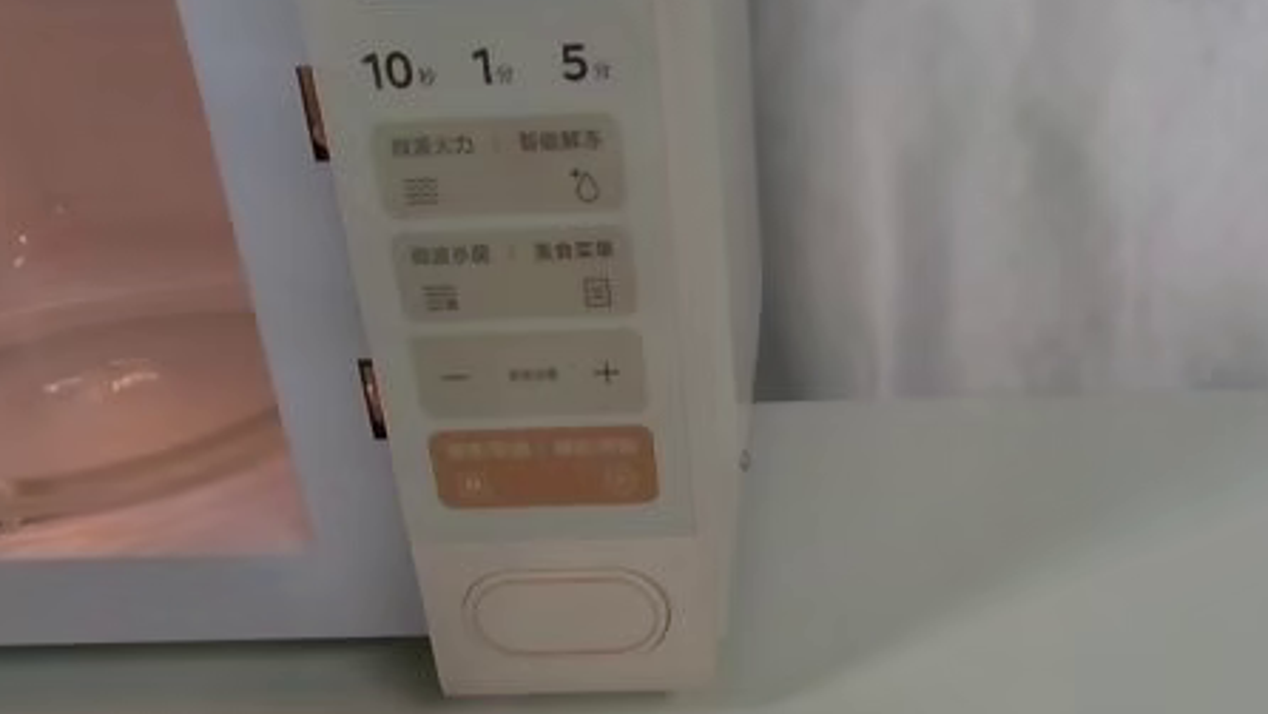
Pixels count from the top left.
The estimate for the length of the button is 5.6 cm.
